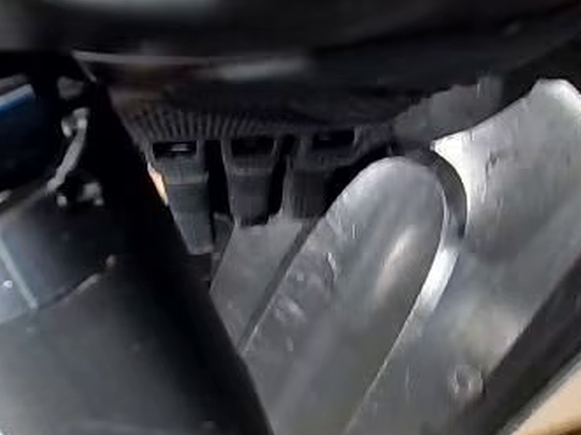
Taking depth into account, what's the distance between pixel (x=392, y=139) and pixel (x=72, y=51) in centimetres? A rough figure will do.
9

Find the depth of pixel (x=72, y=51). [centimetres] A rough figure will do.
5

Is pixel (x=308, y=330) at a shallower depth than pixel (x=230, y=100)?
no

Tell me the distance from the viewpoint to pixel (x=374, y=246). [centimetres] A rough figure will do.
14

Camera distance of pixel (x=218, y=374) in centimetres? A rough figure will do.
6

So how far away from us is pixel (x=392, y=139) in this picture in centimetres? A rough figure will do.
13

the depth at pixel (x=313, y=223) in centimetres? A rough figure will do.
15

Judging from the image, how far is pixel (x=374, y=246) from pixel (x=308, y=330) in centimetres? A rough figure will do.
4

